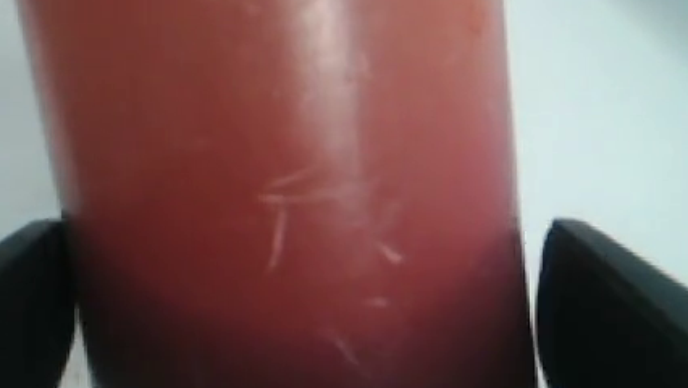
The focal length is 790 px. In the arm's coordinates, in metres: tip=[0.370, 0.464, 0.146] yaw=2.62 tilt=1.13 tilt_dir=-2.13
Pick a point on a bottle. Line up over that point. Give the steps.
Bottle: pixel (280, 112)
Spot straight below the gripper: (303, 320)
Gap right in the picture ≈ -0.007 m
Gap up in the picture ≈ 0.000 m
Picture right, in the arm's axes = (cos(yaw), sin(yaw)) = (cos(2.62), sin(2.62)) = (-0.867, 0.498)
Picture up, in the arm's axes = (-sin(yaw), cos(yaw)) = (-0.498, -0.867)
Move = gap right × picture right + gap up × picture up = -0.007 × (-0.867, 0.498) + 0.000 × (-0.498, -0.867) = (0.006, -0.003) m
New position = tip + move = (0.370, 0.464) + (0.006, -0.003) = (0.376, 0.461) m
Length of the move = √(0.006² + (-0.003)²) = 0.007 m
Already lined up (within 0.02 m)? 0.007 < 0.02, so yes
